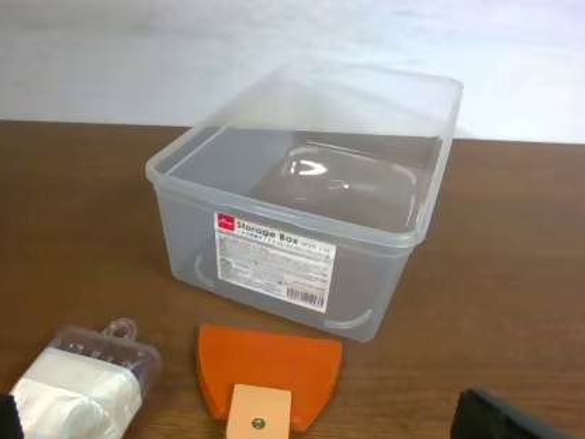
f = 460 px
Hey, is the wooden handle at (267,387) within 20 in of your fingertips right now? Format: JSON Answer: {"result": true}
